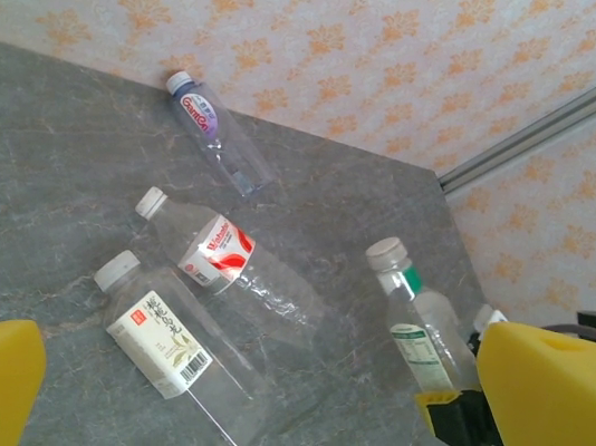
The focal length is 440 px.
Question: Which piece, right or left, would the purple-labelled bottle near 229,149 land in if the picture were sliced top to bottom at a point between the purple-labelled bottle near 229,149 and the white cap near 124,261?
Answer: right

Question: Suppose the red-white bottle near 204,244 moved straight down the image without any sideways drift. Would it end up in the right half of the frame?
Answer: no

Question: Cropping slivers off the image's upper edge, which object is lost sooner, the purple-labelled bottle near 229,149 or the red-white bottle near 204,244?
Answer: the purple-labelled bottle

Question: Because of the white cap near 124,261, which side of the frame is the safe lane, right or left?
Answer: right

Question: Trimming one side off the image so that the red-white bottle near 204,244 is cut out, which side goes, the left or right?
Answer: left

